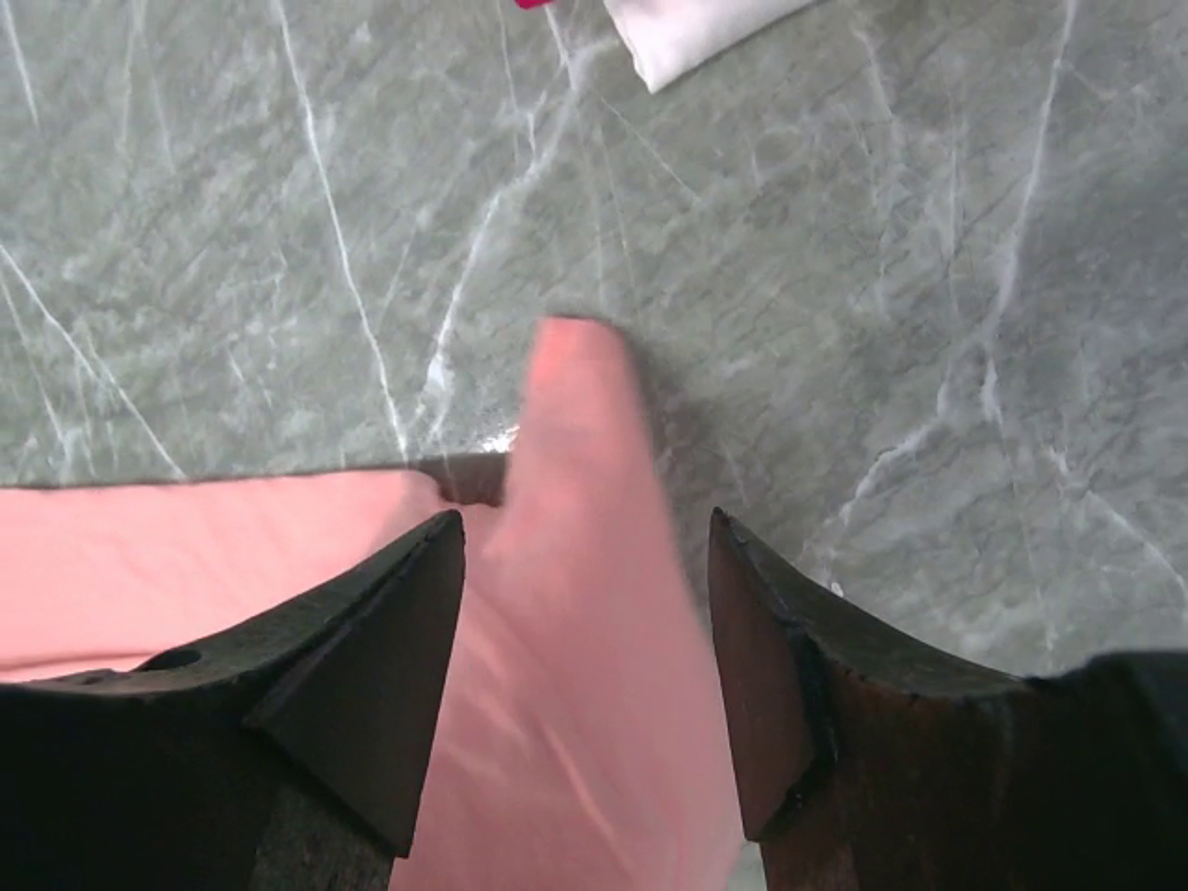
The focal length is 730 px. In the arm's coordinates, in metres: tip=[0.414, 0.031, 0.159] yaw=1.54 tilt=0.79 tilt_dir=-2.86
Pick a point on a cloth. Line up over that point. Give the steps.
Cloth: pixel (671, 36)
Spot straight below the gripper: (706, 441)
Error right in the picture ~ -0.013 m
Error up in the picture ~ 0.147 m
Picture right, in the arm's axes = (cos(yaw), sin(yaw)) = (cos(1.54), sin(1.54)) = (0.031, 1.000)
Picture up, in the arm's axes = (-sin(yaw), cos(yaw)) = (-1.000, 0.031)
Move = error right * picture right + error up * picture up = -0.013 * (0.031, 1.000) + 0.147 * (-1.000, 0.031) = (-0.147, -0.008) m
Target = tip + move = (0.414, 0.031) + (-0.147, -0.008) = (0.267, 0.023) m
Distance to move = sqrt((-0.147)**2 + (-0.008)**2) = 0.147 m
Lined up already (within 0.02 m)? 0.147 >= 0.02, so no
